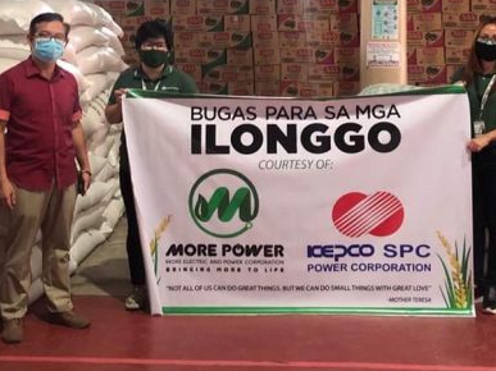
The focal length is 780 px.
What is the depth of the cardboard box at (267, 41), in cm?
820.3
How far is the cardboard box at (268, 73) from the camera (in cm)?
827.3
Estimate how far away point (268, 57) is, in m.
8.227
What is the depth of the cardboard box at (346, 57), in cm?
798.4
